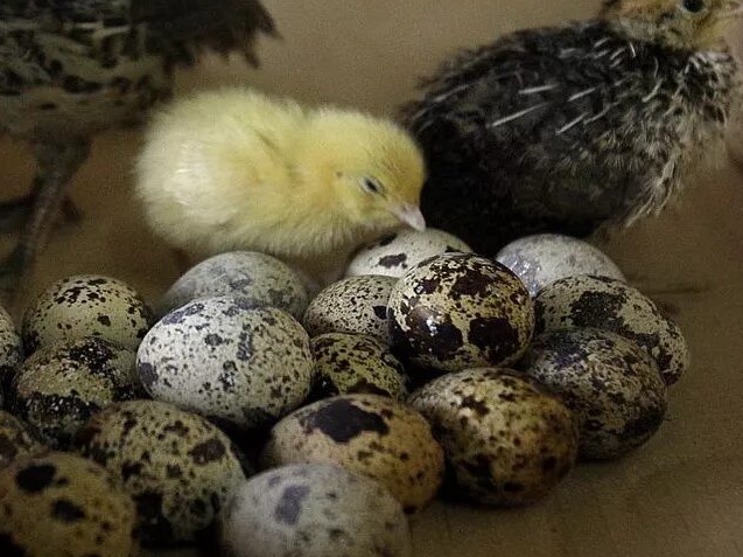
Based on the photo, the length of the yellow chick is estimated at 0.06 m.
Of the yellow chick and the pile of quail eggs, the more remote from the camera is the yellow chick.
Seen from the camera, the speckled egg at 364,444 lies at a depth of 0.37 m.
Side to side, the width of the yellow chick is about 0.03 m.
From one end to the other, the speckled egg at 364,444 is roughly 0.03 m.
